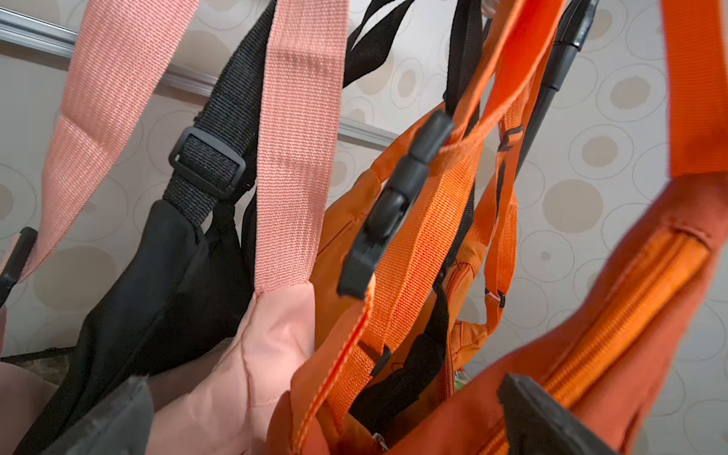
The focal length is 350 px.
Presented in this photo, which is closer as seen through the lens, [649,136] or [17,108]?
[17,108]

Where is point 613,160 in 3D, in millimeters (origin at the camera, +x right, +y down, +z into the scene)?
(483, -127, 740)

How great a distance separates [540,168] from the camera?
828mm

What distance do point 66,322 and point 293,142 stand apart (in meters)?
0.585

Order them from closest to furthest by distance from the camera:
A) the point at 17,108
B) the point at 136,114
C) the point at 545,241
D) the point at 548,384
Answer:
the point at 136,114 < the point at 548,384 < the point at 17,108 < the point at 545,241

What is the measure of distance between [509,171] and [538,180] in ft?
1.626

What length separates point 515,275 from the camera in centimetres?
86.0

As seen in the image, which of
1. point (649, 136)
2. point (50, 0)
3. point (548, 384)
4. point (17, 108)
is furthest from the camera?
point (649, 136)

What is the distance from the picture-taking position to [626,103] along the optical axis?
2.379 feet

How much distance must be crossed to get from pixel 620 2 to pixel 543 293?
0.575 meters

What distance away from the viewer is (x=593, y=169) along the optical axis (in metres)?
0.763

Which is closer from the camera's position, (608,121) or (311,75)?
(311,75)

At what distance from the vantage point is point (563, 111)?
796mm

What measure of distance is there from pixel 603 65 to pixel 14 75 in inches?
38.68

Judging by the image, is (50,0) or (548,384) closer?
(548,384)

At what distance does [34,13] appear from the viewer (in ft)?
1.100

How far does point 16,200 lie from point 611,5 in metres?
1.078

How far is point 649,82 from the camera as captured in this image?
0.703 meters

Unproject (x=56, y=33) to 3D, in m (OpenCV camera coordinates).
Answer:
(-0.349, -0.206, 0.344)

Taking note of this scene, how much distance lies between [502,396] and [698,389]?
0.794 m

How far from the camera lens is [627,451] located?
0.174 m

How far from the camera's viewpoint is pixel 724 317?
2.140ft

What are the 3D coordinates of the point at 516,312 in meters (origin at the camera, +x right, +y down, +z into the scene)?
(0.340, 0.178, 0.859)
